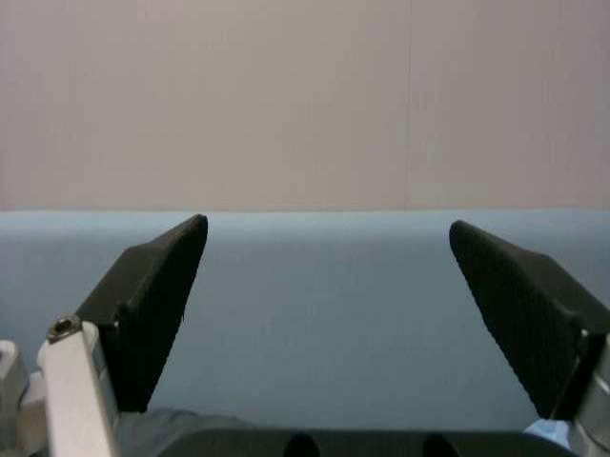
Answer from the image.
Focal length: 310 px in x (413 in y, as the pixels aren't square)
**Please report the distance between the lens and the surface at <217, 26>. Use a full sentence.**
Relative to the camera, the surface at <217, 26> sits at a depth of 69.0 centimetres.

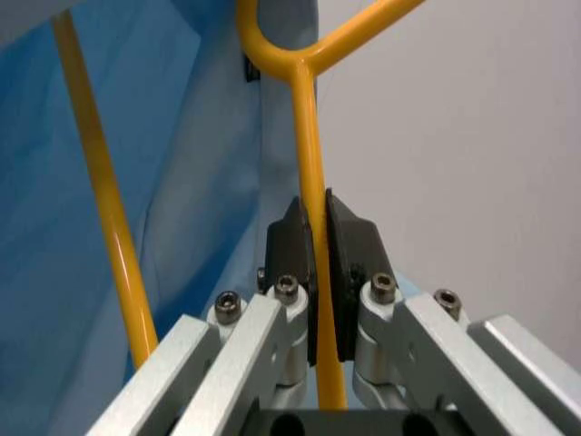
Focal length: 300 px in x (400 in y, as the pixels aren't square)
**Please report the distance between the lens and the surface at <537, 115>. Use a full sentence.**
Relative to the camera, the surface at <537, 115> sits at a depth of 56.9 centimetres.

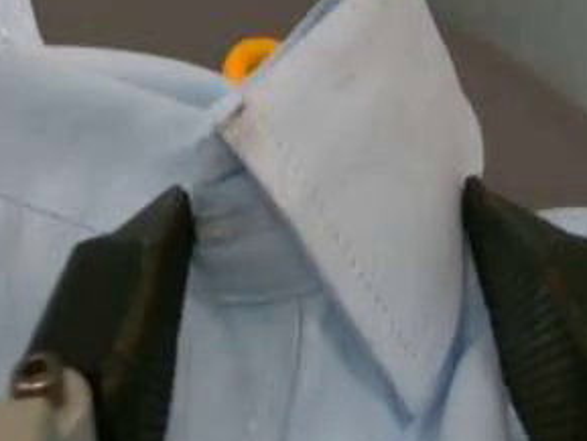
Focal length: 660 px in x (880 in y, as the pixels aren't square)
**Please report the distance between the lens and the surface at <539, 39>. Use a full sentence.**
Relative to the camera, the surface at <539, 39> sits at a depth of 48.1 centimetres.

